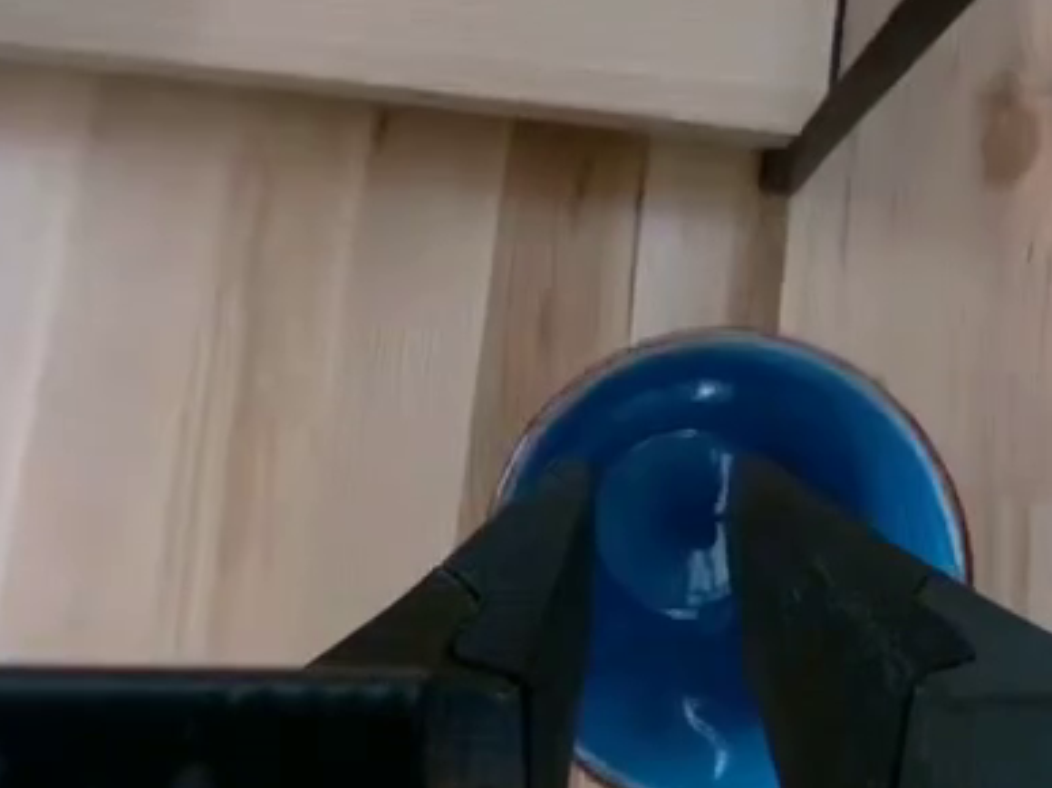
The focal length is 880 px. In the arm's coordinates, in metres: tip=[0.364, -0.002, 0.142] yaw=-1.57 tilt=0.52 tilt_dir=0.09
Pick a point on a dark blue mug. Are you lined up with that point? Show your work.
Dark blue mug: pixel (713, 395)
Going straight down, the gripper lands at: (660, 496)
Offset right in the picture ≈ 0.010 m
Offset up in the picture ≈ 0.020 m
Picture right, in the arm's axes = (cos(yaw), sin(yaw)) = (cos(-1.57), sin(-1.57)) = (0.001, -1.000)
Picture up, in the arm's axes = (-sin(yaw), cos(yaw)) = (1.000, 0.001)
Move = offset right * picture right + offset up * picture up = 0.010 * (0.001, -1.000) + 0.020 * (1.000, 0.001) = (0.020, -0.010) m
Goal = tip + move = (0.364, -0.002) + (0.020, -0.010) = (0.384, -0.012) m
Distance to move = sqrt(0.020^2 + (-0.010)^2) = 0.022 m
Lined up (within 0.02 m)? 0.022 >= 0.02, so no
